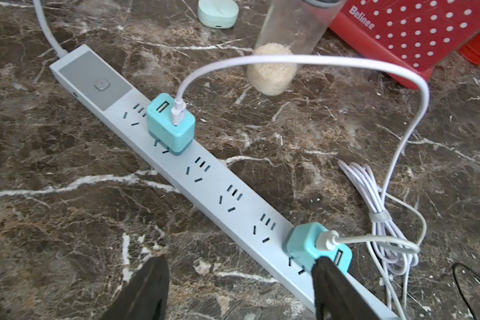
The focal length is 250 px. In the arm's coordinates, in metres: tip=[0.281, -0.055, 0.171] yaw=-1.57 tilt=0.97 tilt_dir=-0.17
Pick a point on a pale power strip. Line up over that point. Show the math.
Pale power strip: at (232, 197)
Spot straight below the gripper: (198, 270)
Offset right in the image ≈ 0.026 m
Offset up in the image ≈ 0.059 m
Image right, in the arm's axes = (cos(yaw), sin(yaw)) = (cos(-1.57), sin(-1.57)) = (0.001, -1.000)
Image up, in the arm's axes = (-sin(yaw), cos(yaw)) = (1.000, 0.001)
Move = offset right · image right + offset up · image up = 0.026 · (0.001, -1.000) + 0.059 · (1.000, 0.001) = (0.059, -0.026) m
Goal = tip + move = (0.281, -0.055) + (0.059, -0.026) = (0.340, -0.081) m
Length of the move = √(0.059² + (-0.026)²) = 0.064 m
Lined up before moving (within 0.02 m)? 0.064 ≥ 0.02, so no
